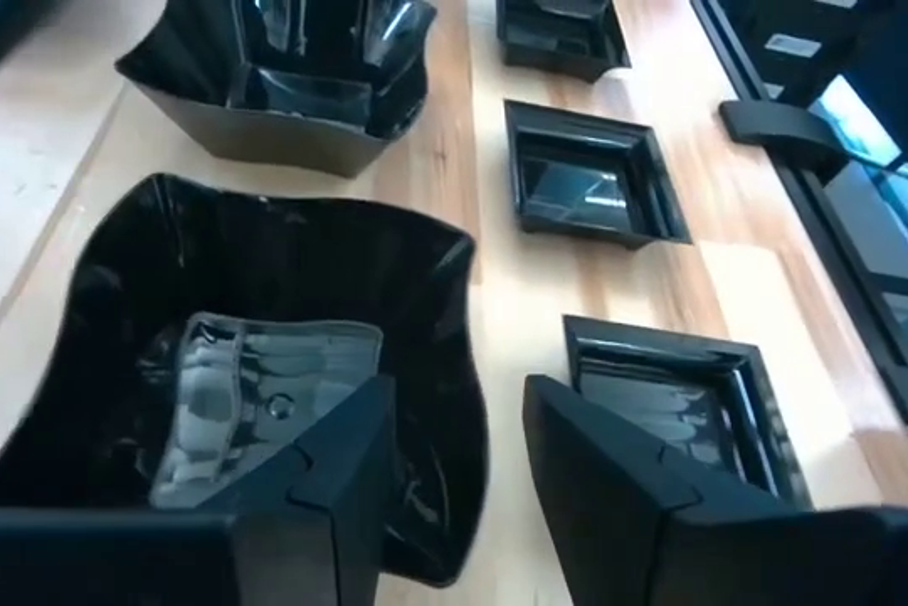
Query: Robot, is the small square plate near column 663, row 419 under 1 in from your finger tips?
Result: Nope
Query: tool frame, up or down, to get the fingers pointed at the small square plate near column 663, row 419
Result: It's down.
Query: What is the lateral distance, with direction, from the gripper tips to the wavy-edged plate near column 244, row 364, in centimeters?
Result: Approximately 5.2 cm left.
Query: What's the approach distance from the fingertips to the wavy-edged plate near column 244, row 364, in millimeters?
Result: Approx. 26 mm.
